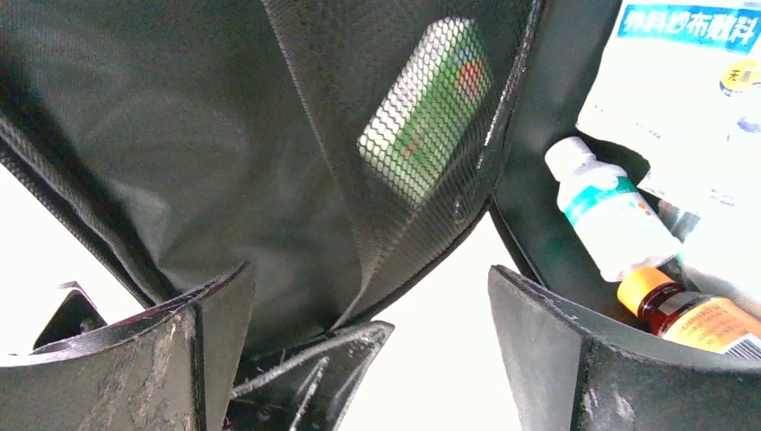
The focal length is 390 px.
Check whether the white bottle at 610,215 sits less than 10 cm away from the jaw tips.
no
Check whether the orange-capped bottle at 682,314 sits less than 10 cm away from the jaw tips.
no
